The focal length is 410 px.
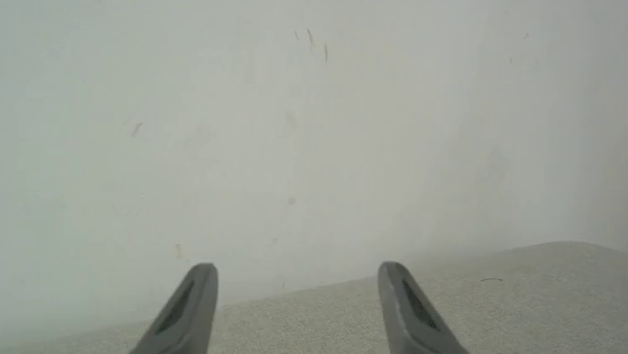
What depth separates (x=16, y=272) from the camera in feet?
1.19

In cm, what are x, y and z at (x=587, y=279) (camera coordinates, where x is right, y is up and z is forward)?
(25.1, -9.4, 36.7)

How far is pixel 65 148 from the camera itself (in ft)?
1.16

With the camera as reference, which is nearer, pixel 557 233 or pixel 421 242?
pixel 421 242

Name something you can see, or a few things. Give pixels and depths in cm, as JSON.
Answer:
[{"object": "white wall", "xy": [197, 90], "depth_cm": 38.4}]

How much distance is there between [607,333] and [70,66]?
1.523 feet

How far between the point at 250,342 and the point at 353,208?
241 millimetres

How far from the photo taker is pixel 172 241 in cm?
41.5

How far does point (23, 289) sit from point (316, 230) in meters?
0.30

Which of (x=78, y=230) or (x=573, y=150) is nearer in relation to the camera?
(x=78, y=230)

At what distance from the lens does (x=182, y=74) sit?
37.6 centimetres

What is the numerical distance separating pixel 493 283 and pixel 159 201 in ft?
1.05

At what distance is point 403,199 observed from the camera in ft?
1.71

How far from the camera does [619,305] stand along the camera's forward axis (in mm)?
324

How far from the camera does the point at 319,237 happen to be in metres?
0.48

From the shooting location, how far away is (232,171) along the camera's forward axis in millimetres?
419

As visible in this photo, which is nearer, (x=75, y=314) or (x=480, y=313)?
(x=480, y=313)

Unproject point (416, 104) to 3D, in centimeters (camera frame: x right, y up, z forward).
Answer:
(11.7, 8.2, 48.5)
